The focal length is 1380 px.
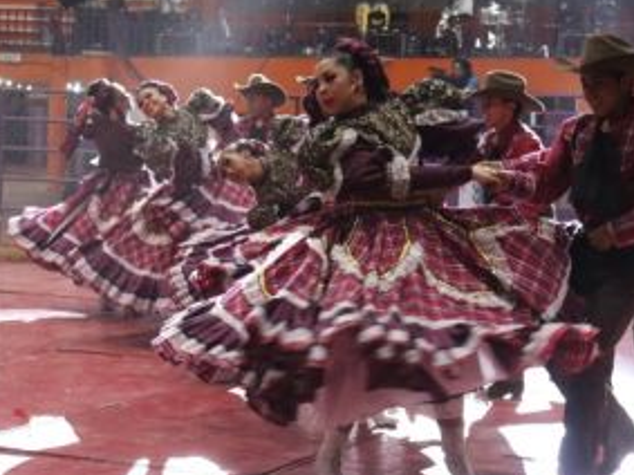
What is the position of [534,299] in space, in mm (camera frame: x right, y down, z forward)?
(715, 202, 4555)

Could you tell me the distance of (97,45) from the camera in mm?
22188

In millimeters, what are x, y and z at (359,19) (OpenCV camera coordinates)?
(730, -3743, 23523)

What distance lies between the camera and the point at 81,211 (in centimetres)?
908

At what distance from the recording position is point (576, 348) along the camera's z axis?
173 inches

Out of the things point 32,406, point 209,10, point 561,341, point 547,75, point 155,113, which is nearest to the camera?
point 561,341

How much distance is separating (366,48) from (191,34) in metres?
17.4

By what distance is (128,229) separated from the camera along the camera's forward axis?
8.88 metres

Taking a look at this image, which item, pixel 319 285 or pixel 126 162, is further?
pixel 126 162

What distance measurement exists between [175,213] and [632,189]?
4.30 m

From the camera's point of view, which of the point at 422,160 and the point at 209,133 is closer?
the point at 422,160

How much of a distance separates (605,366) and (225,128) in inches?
194

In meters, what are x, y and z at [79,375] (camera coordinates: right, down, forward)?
(-1.19, 0.69, 6.96)

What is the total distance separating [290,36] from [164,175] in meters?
13.7

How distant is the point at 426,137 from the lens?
15.8 ft

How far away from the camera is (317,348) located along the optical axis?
426cm

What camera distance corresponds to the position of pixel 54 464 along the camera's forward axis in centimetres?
504

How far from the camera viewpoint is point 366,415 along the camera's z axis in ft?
14.6

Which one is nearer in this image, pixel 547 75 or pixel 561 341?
pixel 561 341

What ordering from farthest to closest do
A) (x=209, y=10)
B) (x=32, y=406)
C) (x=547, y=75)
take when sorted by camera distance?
(x=209, y=10) → (x=547, y=75) → (x=32, y=406)

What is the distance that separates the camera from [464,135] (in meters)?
4.87

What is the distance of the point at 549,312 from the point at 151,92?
4387 millimetres

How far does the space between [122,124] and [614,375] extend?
3.64 meters
